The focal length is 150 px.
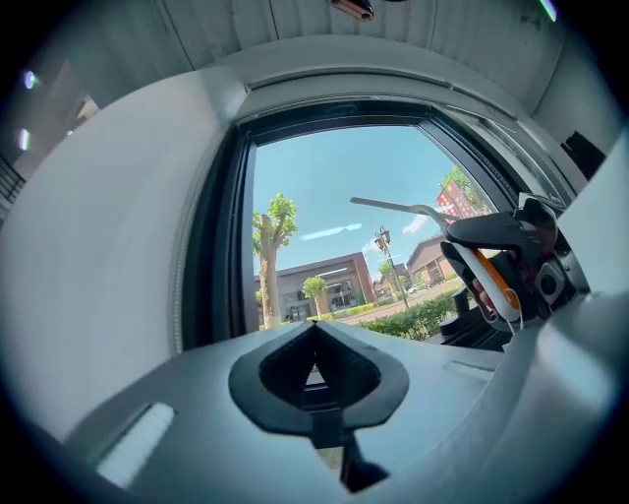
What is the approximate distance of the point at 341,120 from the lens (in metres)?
0.426

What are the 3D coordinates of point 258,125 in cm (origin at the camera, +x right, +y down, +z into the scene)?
(-18.9, -42.6, 40.7)

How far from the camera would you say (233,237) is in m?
0.253

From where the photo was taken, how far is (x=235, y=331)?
0.187 metres

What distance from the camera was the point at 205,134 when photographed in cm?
28.0

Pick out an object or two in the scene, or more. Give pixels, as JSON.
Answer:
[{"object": "squeegee", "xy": [394, 207]}]

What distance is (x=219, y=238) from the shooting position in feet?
0.777

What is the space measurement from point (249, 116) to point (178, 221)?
1.351 ft

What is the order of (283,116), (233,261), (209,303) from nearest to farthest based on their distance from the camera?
1. (209,303)
2. (233,261)
3. (283,116)

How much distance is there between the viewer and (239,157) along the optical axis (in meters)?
0.342

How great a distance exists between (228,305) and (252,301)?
46 millimetres

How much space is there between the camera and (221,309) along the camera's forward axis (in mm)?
186

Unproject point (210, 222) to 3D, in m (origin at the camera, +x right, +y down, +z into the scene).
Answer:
(-0.193, -0.049, 0.244)

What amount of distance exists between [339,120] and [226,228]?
1.709ft

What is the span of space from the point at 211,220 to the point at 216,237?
0.040 metres

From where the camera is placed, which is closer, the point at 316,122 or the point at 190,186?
the point at 190,186

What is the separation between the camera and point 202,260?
0.210m
